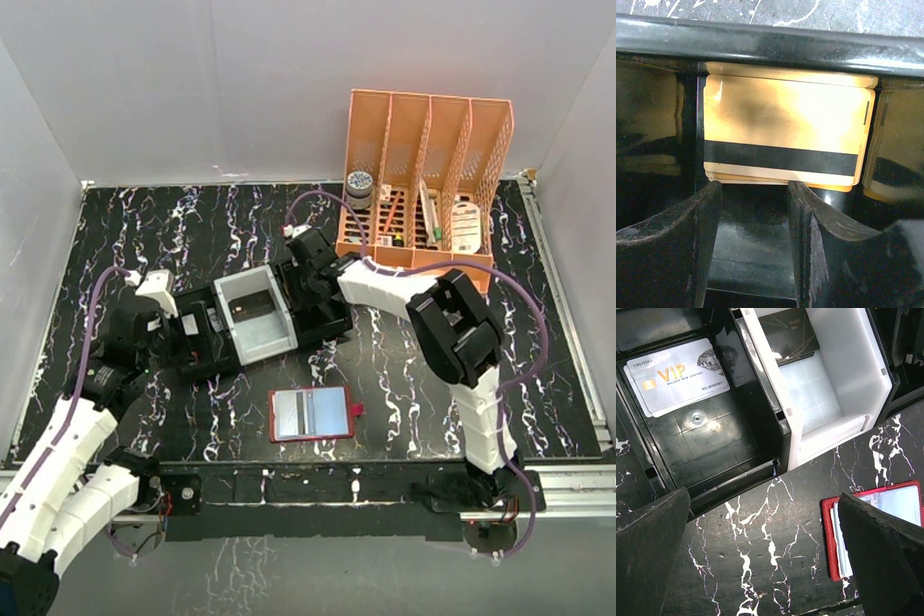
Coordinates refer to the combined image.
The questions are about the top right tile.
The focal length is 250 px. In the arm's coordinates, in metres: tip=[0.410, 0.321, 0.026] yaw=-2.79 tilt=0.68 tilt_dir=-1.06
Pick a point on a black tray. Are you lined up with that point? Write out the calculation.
Black tray: at (645, 41)
Where the gripper would land if it went straight down: (754, 184)
Gap right in the picture ≈ -0.022 m
Gap up in the picture ≈ 0.065 m
Picture right, in the arm's axes = (cos(yaw), sin(yaw)) = (cos(-2.79), sin(-2.79)) = (-0.939, -0.344)
Picture up, in the arm's axes = (-sin(yaw), cos(yaw)) = (0.344, -0.939)
Move = gap right * picture right + gap up * picture up = -0.022 * (-0.939, -0.344) + 0.065 * (0.344, -0.939) = (0.043, -0.053) m
Goal = tip + move = (0.410, 0.321) + (0.043, -0.053) = (0.453, 0.268) m
Length of the move = sqrt(0.043^2 + (-0.053)^2) = 0.068 m
Lined up (within 0.02 m)? 0.068 >= 0.02, so no
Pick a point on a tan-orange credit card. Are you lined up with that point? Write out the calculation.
Tan-orange credit card: at (783, 123)
Where the gripper would land if it went straight down: (754, 184)
Gap right in the picture ≈ 0.017 m
Gap up in the picture ≈ 0.037 m
Picture right, in the arm's axes = (cos(yaw), sin(yaw)) = (cos(-2.79), sin(-2.79)) = (-0.939, -0.344)
Picture up, in the arm's axes = (-sin(yaw), cos(yaw)) = (0.344, -0.939)
Move = gap right * picture right + gap up * picture up = 0.017 * (-0.939, -0.344) + 0.037 * (0.344, -0.939) = (-0.003, -0.041) m
Goal = tip + move = (0.410, 0.321) + (-0.003, -0.041) = (0.407, 0.280) m
Length of the move = sqrt((-0.003)^2 + (-0.041)^2) = 0.041 m
Lined up (within 0.02 m)? 0.041 >= 0.02, so no
